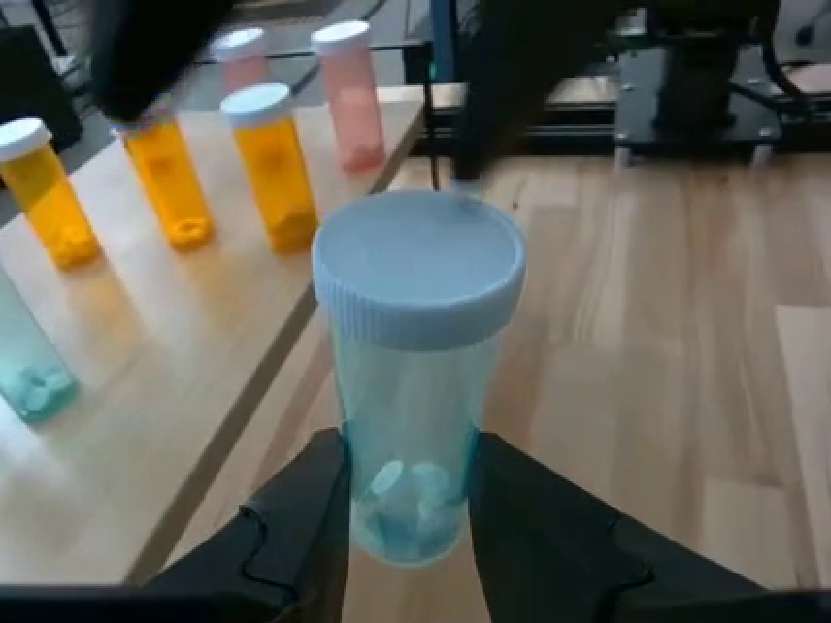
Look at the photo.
For a 0.89 cm opening, is the yellow bottle at (14, 146) narrow enough? Write 1 for yes and 0 for no.
=> 0
How far is the yellow bottle at (14, 146) from where the picture was taken?
=> 25 cm
